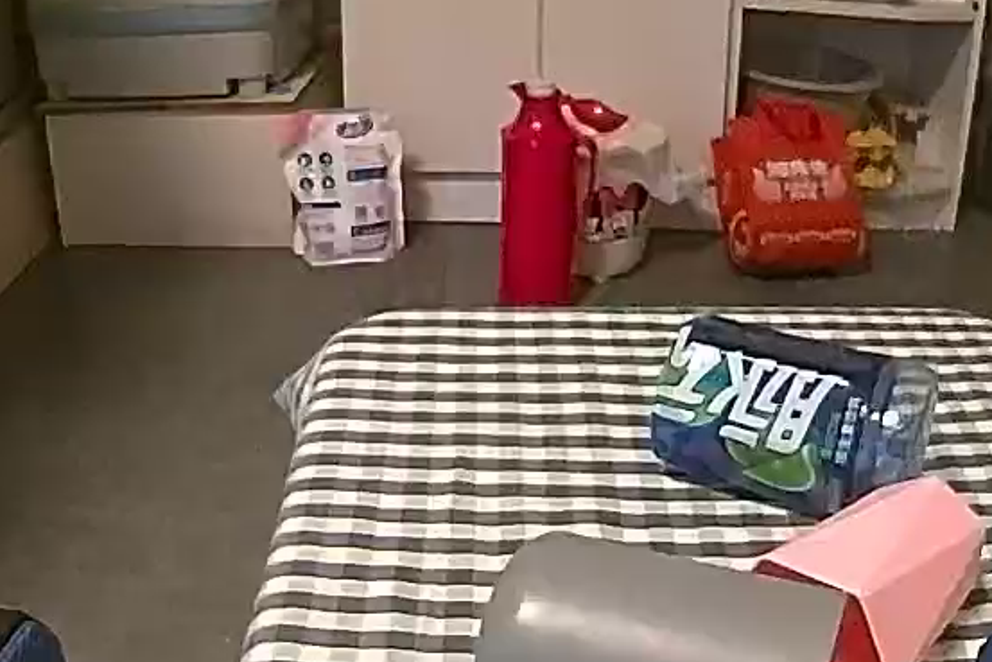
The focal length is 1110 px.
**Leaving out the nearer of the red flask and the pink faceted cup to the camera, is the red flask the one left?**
yes

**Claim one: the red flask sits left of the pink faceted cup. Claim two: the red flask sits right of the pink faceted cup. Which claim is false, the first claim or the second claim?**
the second claim

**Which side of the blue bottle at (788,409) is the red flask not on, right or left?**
right

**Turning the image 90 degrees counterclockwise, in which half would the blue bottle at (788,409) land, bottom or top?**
top

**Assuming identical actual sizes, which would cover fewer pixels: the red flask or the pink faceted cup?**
the red flask

